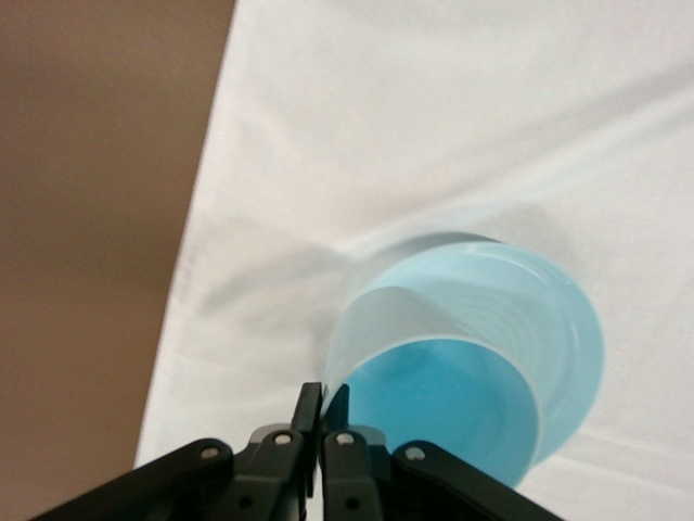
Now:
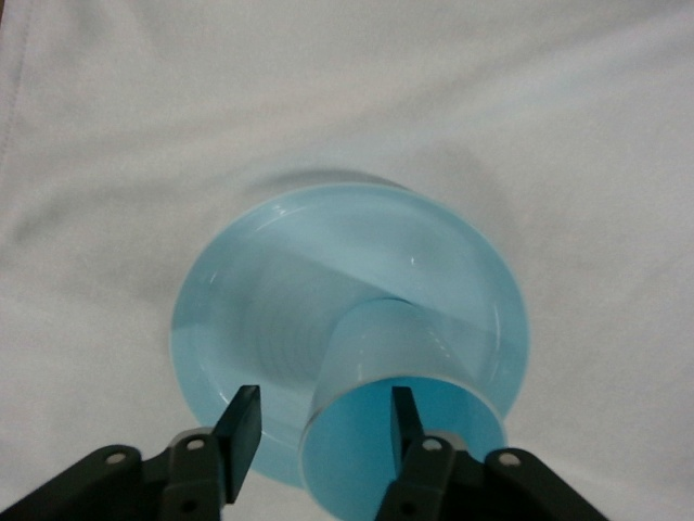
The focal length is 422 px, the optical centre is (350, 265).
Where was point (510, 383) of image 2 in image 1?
[589, 382]
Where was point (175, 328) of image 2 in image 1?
[320, 368]
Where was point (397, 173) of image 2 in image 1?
[486, 231]
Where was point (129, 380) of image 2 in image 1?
[283, 415]
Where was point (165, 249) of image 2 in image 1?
[312, 308]
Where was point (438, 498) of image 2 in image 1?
on the gripper
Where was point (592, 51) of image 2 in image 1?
[621, 128]
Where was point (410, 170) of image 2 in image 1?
[496, 228]
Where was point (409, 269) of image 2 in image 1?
[501, 301]
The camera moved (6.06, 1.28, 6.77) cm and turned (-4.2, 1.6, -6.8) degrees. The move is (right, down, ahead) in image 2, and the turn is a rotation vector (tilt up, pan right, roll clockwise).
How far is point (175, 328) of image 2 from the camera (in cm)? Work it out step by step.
Same point in image 1: (320, 368)
Lens distortion: small
Corrected for the turn = (320, 368) rotated by (4.2, -1.6, 6.8) degrees = (299, 331)
Shift in x = 299 − 175 = 124 px
Pixels from centre = 299 − 350 = -51 px
Depth = (focal length × move right − pixels from centre × move ahead) / shift = (422 × 6.06 − (-51) × 6.77) / 124 = (2557.32 − (-345.27)) / 124 = 2902.59 / 124 = 23.4 cm
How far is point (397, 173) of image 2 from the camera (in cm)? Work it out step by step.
Same point in image 1: (486, 231)
Lens distortion: small
Corrected for the turn = (486, 231) rotated by (4.2, -1.6, 6.8) degrees = (479, 216)
Shift in x = 479 − 397 = 82 px
Pixels from centre = 479 − 350 = 129 px
Depth = (focal length × move right − pixels from centre × move ahead) / shift = (422 × 6.06 − 129 × 6.77) / 82 = (2557.32 − 873.33) / 82 = 1683.99 / 82 = 20.5 cm
